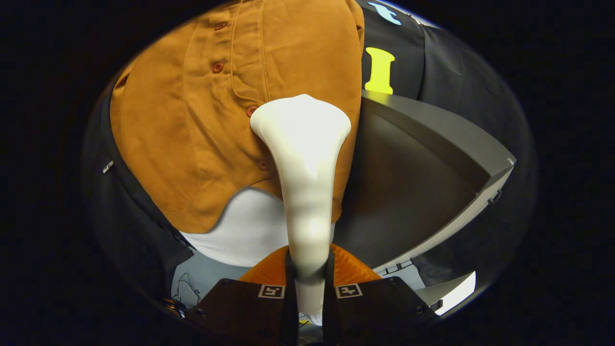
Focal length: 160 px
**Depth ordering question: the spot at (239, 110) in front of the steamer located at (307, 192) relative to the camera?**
no

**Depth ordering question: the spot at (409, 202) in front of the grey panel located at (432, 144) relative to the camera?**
no

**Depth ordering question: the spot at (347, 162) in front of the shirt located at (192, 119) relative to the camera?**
no

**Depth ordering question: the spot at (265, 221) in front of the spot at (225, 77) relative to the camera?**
no

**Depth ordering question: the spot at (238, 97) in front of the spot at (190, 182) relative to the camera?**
yes

